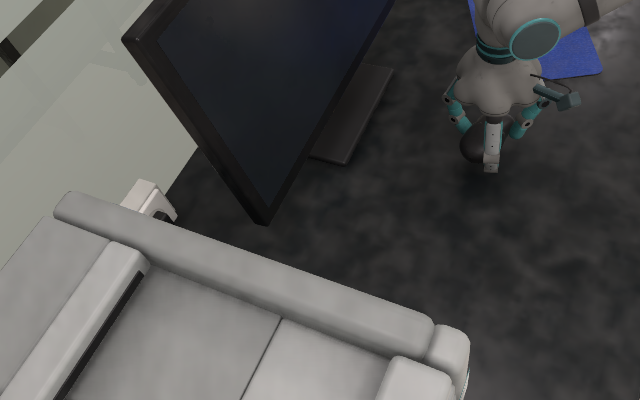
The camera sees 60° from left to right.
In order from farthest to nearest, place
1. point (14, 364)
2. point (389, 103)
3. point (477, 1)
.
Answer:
point (389, 103) > point (477, 1) > point (14, 364)

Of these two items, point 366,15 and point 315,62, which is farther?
point 366,15

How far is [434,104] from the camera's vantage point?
101.3 cm

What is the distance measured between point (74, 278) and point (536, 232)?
0.64 metres

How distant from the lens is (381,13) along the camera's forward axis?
1009 millimetres

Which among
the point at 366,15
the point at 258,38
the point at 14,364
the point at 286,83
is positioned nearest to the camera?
the point at 14,364

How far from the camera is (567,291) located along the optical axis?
78.1cm

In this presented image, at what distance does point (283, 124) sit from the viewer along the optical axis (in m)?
0.81

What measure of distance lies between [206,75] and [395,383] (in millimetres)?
411

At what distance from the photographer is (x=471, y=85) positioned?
2.423 ft

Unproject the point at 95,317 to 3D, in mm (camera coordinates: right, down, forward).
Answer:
(-205, 108, 511)

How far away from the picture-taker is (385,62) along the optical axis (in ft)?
3.59

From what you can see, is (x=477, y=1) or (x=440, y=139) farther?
(x=440, y=139)

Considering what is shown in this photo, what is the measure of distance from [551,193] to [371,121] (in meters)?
0.33

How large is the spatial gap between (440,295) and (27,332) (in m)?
0.54

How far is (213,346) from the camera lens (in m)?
0.51

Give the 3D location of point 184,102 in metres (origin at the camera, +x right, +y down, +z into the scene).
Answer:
(-0.154, -0.111, 0.633)

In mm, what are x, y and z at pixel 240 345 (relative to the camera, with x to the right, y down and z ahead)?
(-72, 131, 503)

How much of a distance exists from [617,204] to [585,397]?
0.986 feet

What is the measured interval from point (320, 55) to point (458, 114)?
0.774 feet

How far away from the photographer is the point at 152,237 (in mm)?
550

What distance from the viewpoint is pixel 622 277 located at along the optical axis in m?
0.78

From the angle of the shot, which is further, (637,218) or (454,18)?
(454,18)
